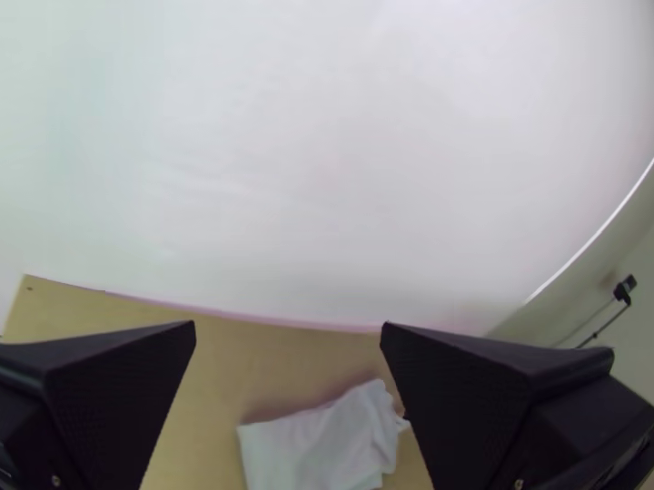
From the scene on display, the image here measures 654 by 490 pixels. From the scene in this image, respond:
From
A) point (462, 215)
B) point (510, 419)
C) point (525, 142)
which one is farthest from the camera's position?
point (462, 215)

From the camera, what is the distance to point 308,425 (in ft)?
1.61

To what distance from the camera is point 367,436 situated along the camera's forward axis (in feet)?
1.74

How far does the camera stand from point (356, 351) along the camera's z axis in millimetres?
669

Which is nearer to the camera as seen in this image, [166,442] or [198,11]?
[198,11]

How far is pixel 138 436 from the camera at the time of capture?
5.7 centimetres

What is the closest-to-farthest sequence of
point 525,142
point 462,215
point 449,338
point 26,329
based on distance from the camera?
point 449,338 → point 26,329 → point 525,142 → point 462,215

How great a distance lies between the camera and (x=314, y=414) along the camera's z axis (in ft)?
1.68

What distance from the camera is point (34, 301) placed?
0.34m

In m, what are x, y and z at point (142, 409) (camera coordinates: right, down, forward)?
(-0.045, 0.042, 0.061)

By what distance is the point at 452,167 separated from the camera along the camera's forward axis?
439 millimetres

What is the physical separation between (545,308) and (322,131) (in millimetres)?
1346

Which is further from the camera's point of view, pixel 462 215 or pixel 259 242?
pixel 462 215

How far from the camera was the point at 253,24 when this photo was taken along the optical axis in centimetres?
24.2

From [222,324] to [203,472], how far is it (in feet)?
0.90

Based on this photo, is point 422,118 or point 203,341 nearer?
point 422,118

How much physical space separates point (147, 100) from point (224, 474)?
50.9cm

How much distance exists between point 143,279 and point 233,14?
1.367ft

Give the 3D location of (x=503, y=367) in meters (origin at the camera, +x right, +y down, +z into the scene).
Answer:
(0.036, 0.024, 0.052)

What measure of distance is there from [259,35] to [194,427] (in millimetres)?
521

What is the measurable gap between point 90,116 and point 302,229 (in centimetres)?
32.6

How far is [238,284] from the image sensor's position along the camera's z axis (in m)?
0.52

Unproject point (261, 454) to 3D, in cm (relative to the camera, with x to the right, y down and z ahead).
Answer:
(-9.5, 33.4, 41.1)
